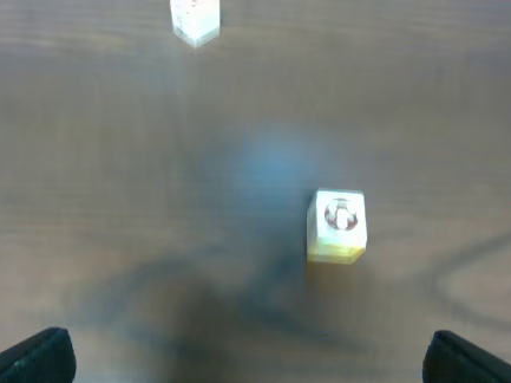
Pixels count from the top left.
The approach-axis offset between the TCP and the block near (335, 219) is 13 cm.
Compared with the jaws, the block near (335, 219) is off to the right.
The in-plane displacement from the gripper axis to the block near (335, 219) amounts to 5 cm to the right and 3 cm down.
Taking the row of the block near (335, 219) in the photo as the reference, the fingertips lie below it.
